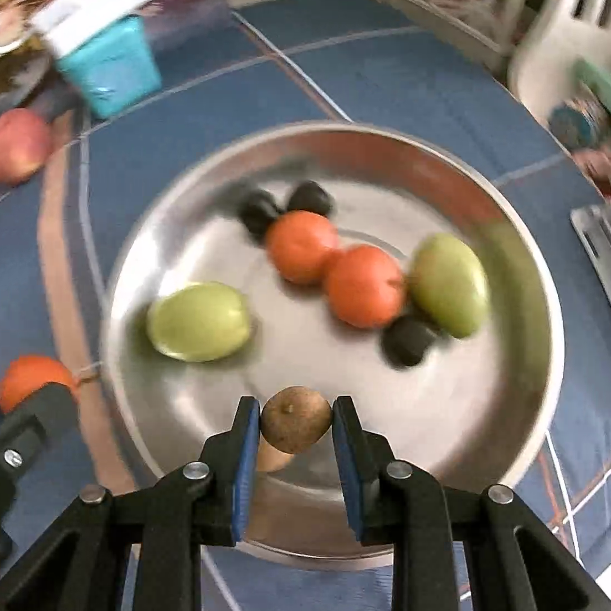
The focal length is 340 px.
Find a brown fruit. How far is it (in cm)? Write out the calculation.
Location: (295, 419)
Edges: (266, 441), (323, 396)
Size in pixels = sqrt((323 - 266)^2 + (441 - 396)^2) = 73 px
Actual size: about 2.6 cm
Distance from the camera = focal length * actual size / size in pixels = 340 * 2.6 / 73 = 12.1 cm
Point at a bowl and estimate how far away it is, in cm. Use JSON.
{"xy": [504, 205], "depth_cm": 15.8}
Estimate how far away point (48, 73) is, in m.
0.22
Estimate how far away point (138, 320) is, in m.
0.17
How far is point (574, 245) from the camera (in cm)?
18.3
